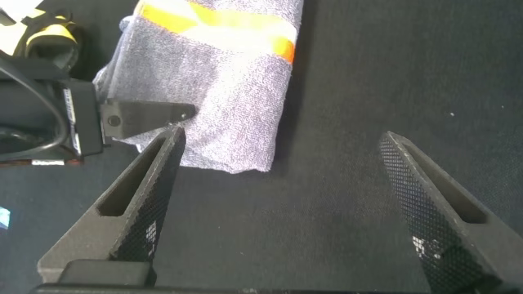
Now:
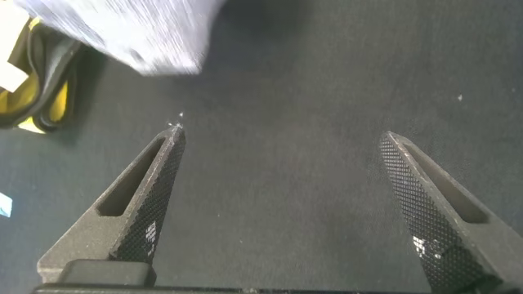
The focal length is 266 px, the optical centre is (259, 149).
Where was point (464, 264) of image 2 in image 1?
on the gripper
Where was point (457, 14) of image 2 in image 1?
[449, 32]
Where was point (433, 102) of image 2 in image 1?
[427, 118]
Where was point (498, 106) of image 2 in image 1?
[487, 122]
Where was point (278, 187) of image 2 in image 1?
[277, 200]
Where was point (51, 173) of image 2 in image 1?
[49, 185]
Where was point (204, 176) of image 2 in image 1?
[204, 189]
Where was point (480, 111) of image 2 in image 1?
[471, 127]
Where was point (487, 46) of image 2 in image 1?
[478, 63]
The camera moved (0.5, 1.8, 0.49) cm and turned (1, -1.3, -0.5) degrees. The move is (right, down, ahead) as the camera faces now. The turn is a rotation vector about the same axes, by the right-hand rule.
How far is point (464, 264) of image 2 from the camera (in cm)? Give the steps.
Match in image 1: it moves with the camera, so can't triangulate
Depth ≈ 7.2 cm
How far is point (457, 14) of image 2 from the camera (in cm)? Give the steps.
Match in image 1: (449, 32)
Lens distortion: small
With the camera's turn undone = (449, 32) rotated by (-1, 1.3, 0.5) degrees = (458, 37)
Shift in y = 37 - 14 = 23 px
Pixels from centre = 37 - 149 = -112 px
Depth = (focal length × move down - pixels from centre × move ahead) / shift = (266 × 1.8 - (-112) × 0.49) / 23 = (478.8 - (-54.88)) / 23 = 533.68 / 23 = 23.2 cm
